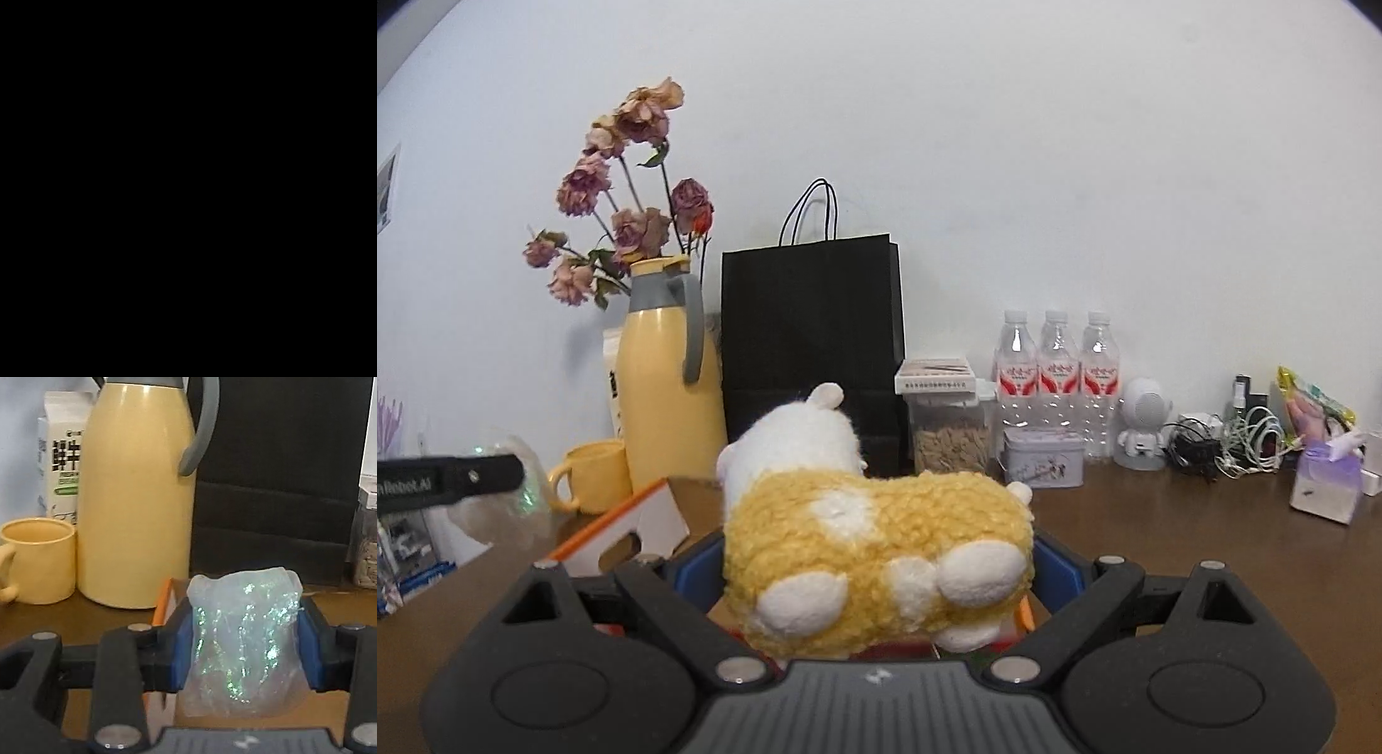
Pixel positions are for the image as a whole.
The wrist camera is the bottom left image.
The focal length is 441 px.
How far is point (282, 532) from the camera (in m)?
0.61
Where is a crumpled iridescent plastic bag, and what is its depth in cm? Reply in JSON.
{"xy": [242, 666], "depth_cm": 13.5}
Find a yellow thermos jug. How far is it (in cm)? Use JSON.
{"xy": [139, 494], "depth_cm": 45.4}
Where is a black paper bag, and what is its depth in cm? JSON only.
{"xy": [280, 459], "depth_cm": 59.8}
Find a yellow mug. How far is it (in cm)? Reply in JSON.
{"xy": [33, 560], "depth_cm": 43.7}
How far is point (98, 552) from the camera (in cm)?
46.7
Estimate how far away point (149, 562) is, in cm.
47.3
